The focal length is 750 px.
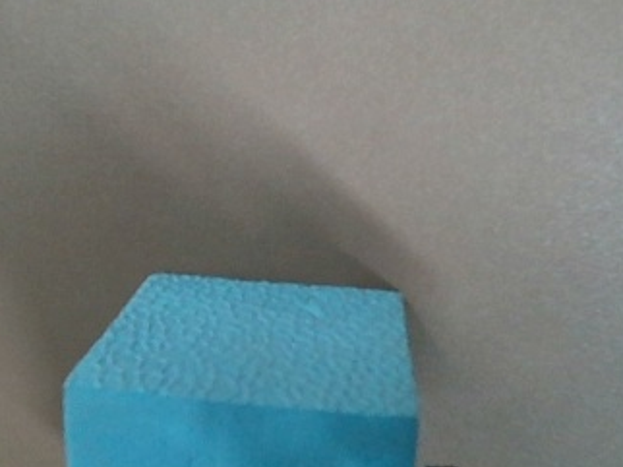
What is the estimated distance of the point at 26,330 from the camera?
18.4 cm

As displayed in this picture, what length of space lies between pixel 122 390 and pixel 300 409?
0.029 meters

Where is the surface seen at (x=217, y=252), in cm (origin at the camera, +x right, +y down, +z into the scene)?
(-2.2, 0.4, 17.5)

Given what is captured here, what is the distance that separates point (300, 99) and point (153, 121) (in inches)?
1.33

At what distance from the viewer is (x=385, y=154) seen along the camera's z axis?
0.546 ft

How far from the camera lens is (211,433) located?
122 mm

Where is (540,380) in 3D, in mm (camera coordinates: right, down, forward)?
(52, 34, 178)

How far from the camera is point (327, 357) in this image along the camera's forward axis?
5.47 inches

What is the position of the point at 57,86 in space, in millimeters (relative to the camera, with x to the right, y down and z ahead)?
(-58, -34, 167)

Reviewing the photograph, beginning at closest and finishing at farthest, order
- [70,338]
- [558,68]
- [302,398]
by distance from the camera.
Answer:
[302,398] < [558,68] < [70,338]

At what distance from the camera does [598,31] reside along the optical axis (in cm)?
15.6

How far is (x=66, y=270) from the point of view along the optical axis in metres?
0.179

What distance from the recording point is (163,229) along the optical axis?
17.5 cm

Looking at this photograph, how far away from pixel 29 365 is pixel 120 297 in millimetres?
32

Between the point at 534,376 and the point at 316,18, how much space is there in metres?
0.095

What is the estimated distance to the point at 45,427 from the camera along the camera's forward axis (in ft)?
0.628

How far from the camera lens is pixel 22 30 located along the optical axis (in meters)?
0.164

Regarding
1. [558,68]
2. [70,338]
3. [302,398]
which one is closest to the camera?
[302,398]

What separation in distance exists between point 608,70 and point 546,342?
0.061 meters

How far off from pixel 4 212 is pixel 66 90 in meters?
0.034

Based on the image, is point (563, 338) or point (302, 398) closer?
point (302, 398)

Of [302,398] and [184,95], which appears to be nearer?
[302,398]
